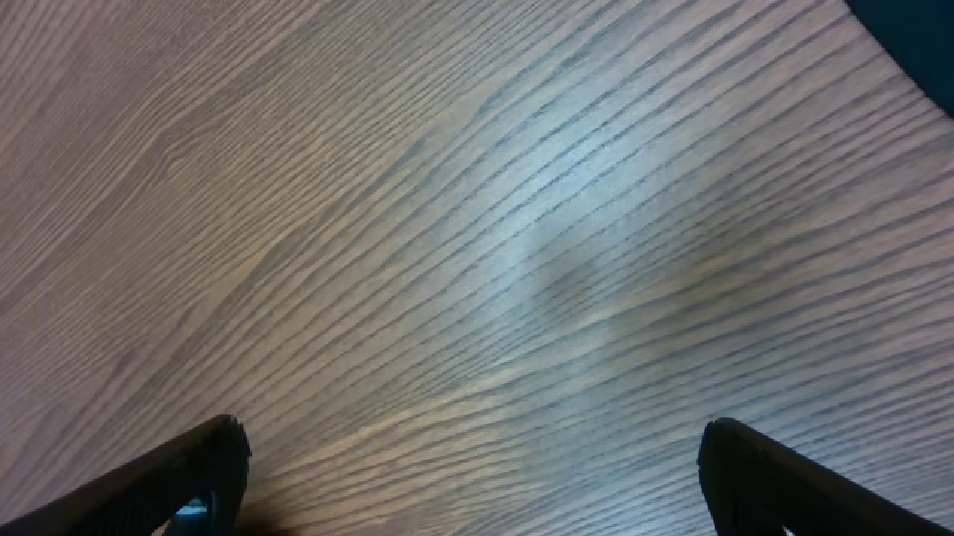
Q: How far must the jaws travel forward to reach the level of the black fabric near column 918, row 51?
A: 0.127 metres
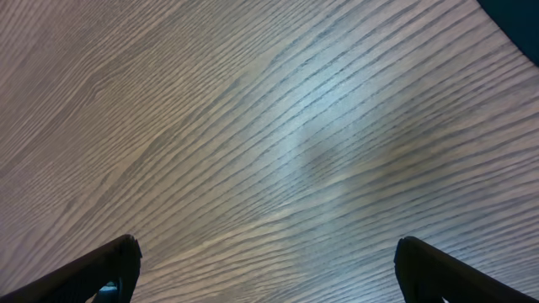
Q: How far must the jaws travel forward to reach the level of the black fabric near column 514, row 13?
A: 0.131 metres
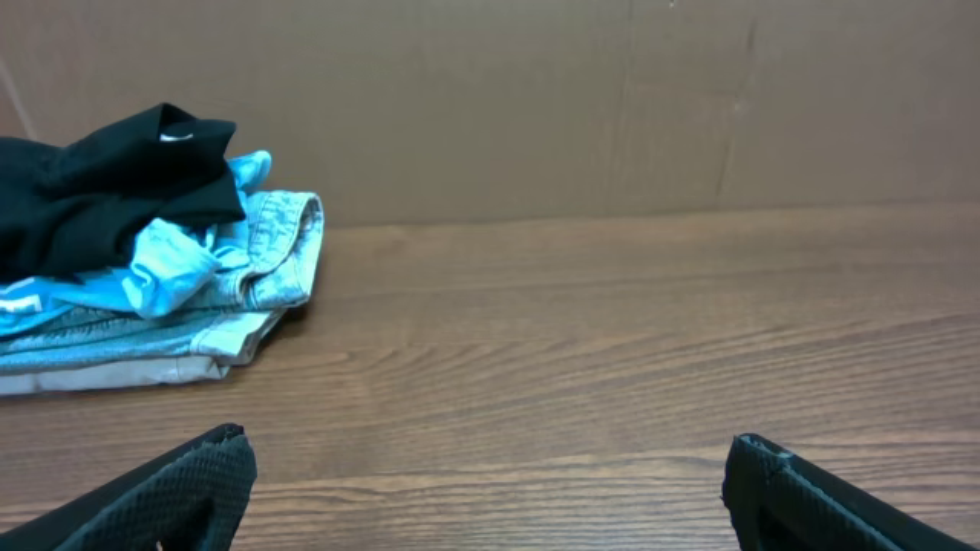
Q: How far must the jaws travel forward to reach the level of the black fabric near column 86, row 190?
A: 0.273 metres
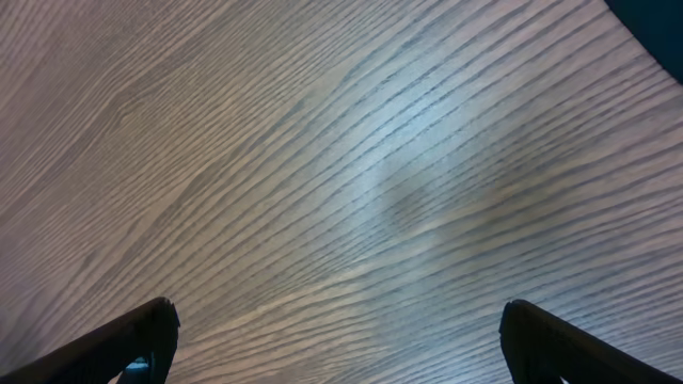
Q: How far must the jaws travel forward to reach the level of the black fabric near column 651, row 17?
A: 0.131 metres
